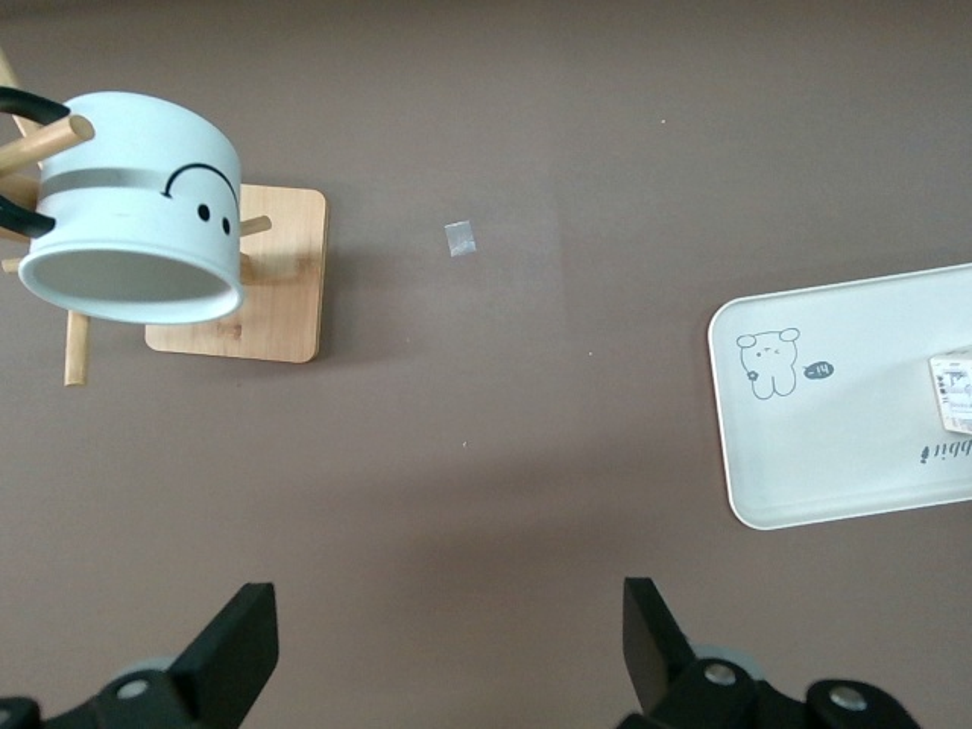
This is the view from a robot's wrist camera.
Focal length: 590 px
* **the black loop handle at x=35, y=105 up/down offset (gripper frame) (cm; count down as positive):** -16.9
* **planar gripper move to the white cup at x=137, y=213 (cm; positive means right and down):** (-14.5, -12.3)
* **lateral gap from the fingertips to the black loop handle at x=35, y=105 (cm; use signs: + is right):** -18.7
* **finger-to-small pale scrap at x=457, y=231 gap (cm):** 42.6
* **remaining gripper advance to the white cup at x=137, y=213 (cm):** 10.2
* **sensor-to-black loop handle at x=35, y=105 distance (cm):** 25.3
